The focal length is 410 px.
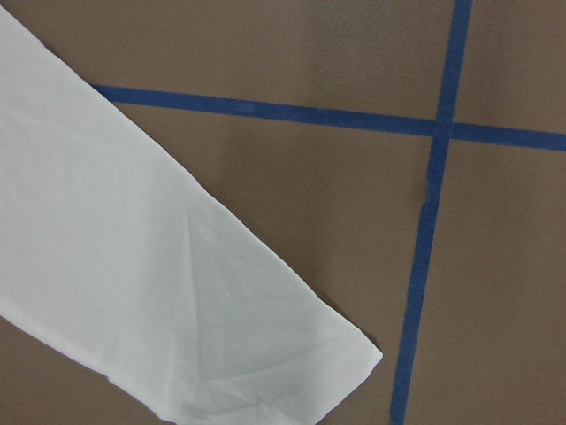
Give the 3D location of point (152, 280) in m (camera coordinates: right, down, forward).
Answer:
(-0.087, 0.046, 0.271)

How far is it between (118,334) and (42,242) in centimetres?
8.2

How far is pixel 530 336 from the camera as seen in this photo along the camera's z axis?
248 mm

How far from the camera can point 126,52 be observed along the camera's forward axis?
265mm

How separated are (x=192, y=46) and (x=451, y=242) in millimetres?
203

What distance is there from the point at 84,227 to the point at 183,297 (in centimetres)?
8.3

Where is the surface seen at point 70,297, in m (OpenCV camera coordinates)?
(-0.146, 0.059, 0.279)

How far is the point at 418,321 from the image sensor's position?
25.5cm

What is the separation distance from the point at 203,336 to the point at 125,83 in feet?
0.569

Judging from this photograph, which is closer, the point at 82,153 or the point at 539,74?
the point at 539,74

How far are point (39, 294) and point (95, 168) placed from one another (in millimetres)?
96

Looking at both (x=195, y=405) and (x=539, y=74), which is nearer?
(x=539, y=74)

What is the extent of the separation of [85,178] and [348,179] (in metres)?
0.173

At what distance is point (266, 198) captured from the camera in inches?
10.28

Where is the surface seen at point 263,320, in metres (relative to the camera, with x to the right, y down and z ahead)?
(-0.013, 0.071, 0.263)

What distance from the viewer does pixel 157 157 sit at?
265mm

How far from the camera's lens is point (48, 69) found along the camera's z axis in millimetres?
272

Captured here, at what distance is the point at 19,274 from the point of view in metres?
0.282

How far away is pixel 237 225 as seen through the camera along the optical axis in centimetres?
26.1

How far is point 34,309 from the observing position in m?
0.282
